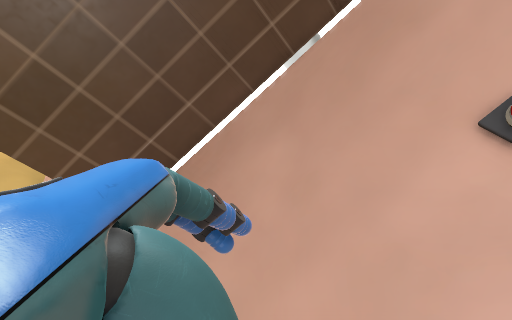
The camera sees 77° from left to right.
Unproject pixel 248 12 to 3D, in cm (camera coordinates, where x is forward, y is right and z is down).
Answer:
(73.9, -1.7, -33.8)

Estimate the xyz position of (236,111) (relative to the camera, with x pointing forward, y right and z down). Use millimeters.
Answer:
(2912, -176, -438)

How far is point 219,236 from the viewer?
205mm

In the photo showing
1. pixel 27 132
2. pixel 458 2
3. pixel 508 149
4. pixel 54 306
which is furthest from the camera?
pixel 27 132

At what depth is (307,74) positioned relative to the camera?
29.00 inches

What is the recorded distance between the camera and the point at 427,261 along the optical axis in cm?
36.5

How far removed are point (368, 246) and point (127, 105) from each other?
62.4 centimetres

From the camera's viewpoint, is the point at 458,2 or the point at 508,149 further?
the point at 458,2

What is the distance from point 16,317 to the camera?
0.165 feet

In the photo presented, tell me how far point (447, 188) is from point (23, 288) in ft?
1.441

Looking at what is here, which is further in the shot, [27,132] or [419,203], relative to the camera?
[27,132]

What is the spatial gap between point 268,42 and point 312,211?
46.8 centimetres

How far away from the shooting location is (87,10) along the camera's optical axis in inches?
25.51

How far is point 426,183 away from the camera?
16.41 inches

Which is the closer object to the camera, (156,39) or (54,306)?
(54,306)

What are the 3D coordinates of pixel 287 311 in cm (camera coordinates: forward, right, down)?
(43.7, 4.3, 20.5)

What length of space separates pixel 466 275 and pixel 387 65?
0.387 meters

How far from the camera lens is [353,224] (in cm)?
44.9

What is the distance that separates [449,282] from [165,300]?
0.360m

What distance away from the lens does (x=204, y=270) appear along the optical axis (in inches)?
3.51

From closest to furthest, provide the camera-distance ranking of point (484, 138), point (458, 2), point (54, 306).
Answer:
point (54, 306), point (484, 138), point (458, 2)

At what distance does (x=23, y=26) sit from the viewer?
63.1 cm

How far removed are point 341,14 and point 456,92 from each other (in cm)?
255.6
